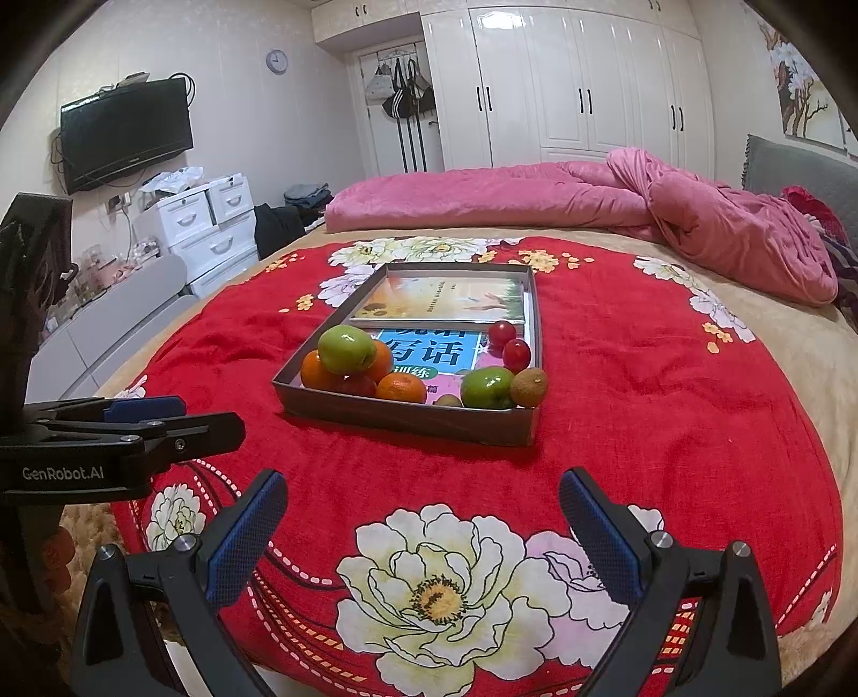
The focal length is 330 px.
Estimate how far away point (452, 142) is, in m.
2.209
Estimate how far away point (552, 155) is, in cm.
205.4
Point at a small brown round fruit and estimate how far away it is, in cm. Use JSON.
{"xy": [529, 388], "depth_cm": 20.6}
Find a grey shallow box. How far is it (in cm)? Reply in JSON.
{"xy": [489, 427], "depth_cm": 22.7}
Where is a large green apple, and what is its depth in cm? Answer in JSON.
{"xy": [347, 349], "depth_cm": 25.2}
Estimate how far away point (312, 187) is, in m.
2.051
